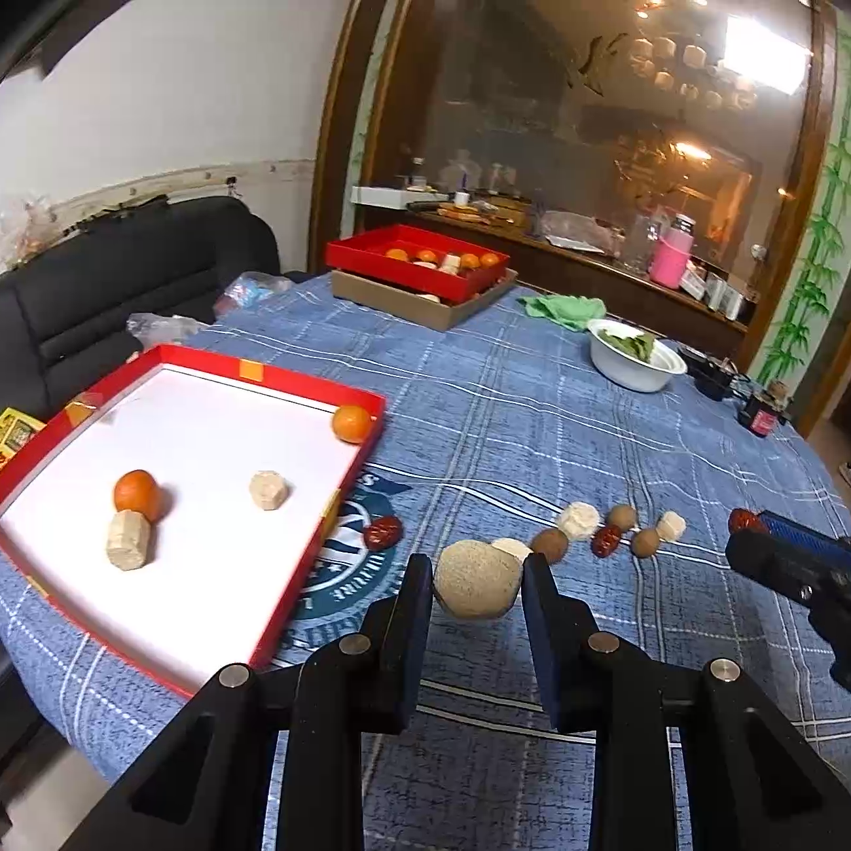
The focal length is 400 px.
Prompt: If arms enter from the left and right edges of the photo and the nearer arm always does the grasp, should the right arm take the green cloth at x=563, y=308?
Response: yes

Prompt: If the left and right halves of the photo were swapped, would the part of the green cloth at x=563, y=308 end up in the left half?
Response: yes

